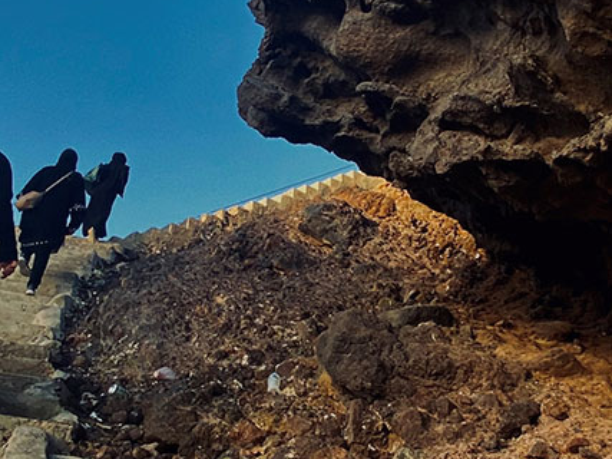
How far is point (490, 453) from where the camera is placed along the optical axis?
404 centimetres

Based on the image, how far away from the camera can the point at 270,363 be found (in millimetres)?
5826

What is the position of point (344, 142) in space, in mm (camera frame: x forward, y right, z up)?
(6671, 328, 710)

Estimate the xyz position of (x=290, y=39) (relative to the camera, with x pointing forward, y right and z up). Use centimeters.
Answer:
(709, -12, 164)

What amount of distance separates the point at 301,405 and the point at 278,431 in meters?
0.29

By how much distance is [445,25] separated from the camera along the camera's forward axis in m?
5.70

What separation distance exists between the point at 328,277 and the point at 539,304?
2.16 metres

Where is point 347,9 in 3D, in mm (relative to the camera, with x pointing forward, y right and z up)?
(6324, 333, 1703)

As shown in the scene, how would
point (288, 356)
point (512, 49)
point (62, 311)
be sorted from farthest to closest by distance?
point (62, 311), point (288, 356), point (512, 49)

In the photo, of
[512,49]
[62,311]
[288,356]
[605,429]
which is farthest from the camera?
[62,311]

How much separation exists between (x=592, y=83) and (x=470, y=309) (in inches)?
88.6

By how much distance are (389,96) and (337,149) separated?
1060 mm

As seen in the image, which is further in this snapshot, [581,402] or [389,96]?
[389,96]

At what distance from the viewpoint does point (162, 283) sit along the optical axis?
7.98 m

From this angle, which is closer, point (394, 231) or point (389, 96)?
point (389, 96)

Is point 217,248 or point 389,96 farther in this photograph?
point 217,248

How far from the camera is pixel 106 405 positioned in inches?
221

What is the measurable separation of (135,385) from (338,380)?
1869 millimetres

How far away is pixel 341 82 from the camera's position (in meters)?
6.69

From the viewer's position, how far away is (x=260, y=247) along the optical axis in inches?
332

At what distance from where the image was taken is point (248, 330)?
21.1 ft

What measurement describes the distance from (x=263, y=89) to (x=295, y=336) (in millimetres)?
2306

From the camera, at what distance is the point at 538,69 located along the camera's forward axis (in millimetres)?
4466
